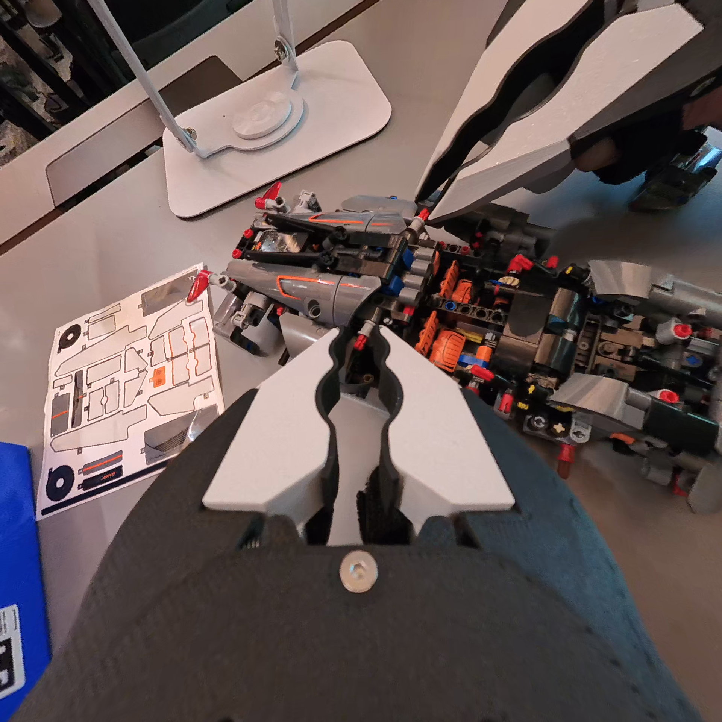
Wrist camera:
(1) Has the sticker sheet at (129,387) got more than 0.09 m of space between it and the camera? True or false?
Solution: true
(2) Has the grey table at (97,250) got more than 0.1 m of space between it and the camera? True or false?
Solution: true
(3) Has pixel (340,95) got more than 0.7 m of space between it and the camera? True or false?
Solution: false
(4) Has the car at (449,312) got more than 0.074 m of space between it and the camera? True or false?
Solution: true
(5) Has pixel (557,383) got more than 0.068 m of space between it and the camera? True or false?
Solution: true
(6) Has pixel (460,531) got more than 0.03 m of space between it and the camera? True or false?
Solution: true
(7) Pixel (292,329) nearer to the lens than pixel (219,426)? True or false?
Solution: false
(8) What's the camera depth reading for pixel (640,375)?
Solution: 0.137 m
